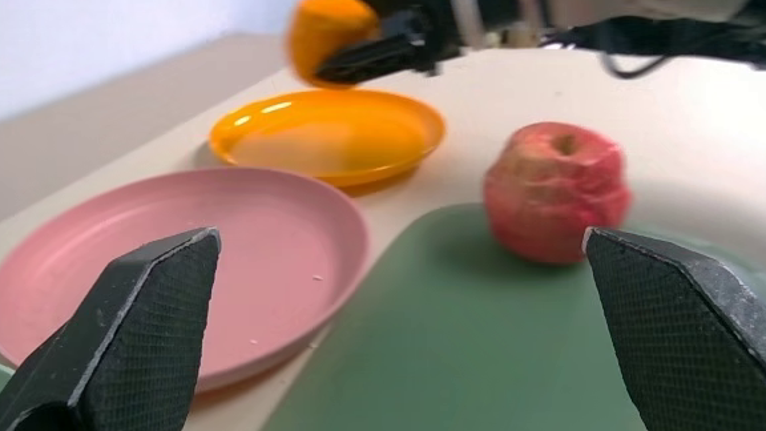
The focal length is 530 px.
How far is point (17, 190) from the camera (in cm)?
39.4
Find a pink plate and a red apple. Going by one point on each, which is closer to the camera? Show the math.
Pink plate: at (294, 234), depth ≈ 31.8 cm
Red apple: at (555, 184), depth ≈ 26.0 cm
Depths: 26.0 < 31.8
Closer to the camera: red apple
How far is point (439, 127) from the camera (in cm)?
43.3
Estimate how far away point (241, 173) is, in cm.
35.2
